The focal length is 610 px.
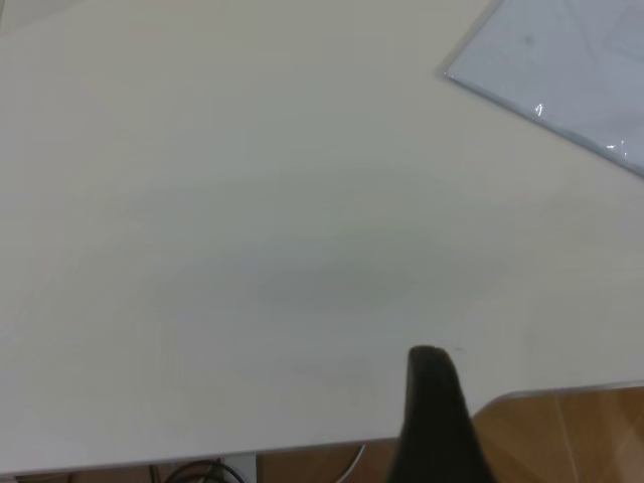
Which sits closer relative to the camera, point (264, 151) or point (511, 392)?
point (511, 392)

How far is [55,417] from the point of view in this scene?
1.488 feet

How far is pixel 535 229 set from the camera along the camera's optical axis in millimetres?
511

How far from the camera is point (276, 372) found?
46.3 cm

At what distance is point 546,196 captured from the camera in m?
0.524

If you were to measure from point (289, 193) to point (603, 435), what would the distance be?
1067 millimetres

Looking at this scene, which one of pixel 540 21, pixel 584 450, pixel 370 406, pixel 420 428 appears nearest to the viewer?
pixel 420 428

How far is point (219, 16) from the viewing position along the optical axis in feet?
2.065

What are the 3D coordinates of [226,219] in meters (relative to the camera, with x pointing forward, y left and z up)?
(0.524, 0.087, 0.025)

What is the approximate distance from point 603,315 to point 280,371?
0.251 m

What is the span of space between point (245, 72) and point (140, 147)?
12.4 centimetres

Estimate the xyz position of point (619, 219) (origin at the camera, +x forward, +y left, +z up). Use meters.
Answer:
(0.513, -0.239, 0.024)

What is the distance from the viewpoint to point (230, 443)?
44.1 cm

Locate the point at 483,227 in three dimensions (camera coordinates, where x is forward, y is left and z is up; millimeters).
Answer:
(513, -129, 17)

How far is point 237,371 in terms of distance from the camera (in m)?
0.464

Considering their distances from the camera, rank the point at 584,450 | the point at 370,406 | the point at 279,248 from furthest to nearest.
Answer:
the point at 584,450
the point at 279,248
the point at 370,406

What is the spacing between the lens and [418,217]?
1.703 feet

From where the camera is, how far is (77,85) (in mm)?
595

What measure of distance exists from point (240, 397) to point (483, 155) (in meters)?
0.293

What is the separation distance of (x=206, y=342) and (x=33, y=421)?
133mm

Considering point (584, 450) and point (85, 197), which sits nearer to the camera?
point (85, 197)

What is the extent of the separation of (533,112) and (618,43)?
12.0cm
